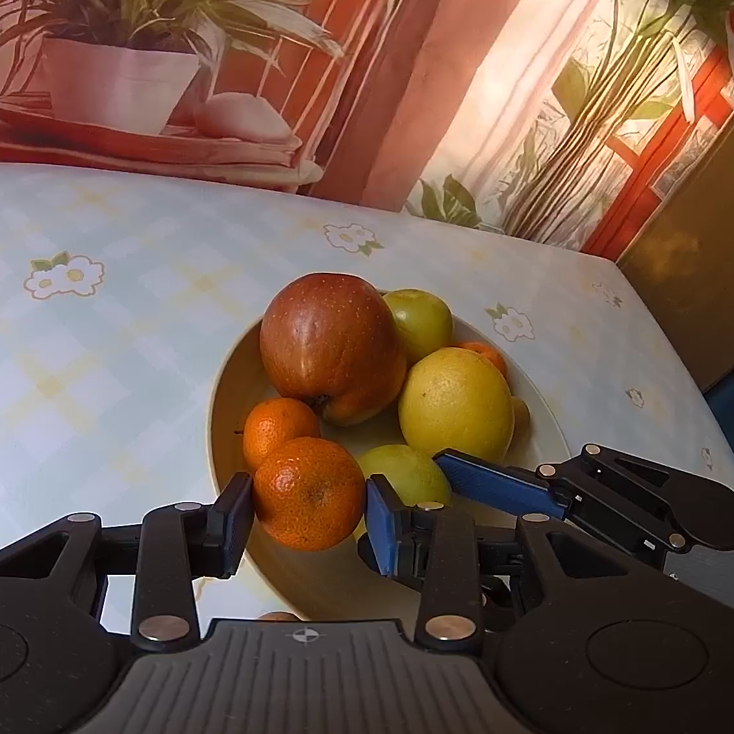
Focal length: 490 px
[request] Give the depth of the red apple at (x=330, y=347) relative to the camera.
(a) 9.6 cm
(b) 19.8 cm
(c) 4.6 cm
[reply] b
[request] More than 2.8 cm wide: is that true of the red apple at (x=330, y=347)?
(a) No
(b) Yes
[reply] b
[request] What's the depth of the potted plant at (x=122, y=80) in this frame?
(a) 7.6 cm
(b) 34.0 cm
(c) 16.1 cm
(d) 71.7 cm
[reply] b
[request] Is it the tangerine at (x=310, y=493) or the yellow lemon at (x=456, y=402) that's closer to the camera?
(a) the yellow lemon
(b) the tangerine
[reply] b
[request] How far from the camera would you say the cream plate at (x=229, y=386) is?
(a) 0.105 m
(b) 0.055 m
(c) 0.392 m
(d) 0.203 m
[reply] d
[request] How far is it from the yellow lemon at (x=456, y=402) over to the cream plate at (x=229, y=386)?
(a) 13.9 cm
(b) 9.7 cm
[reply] b
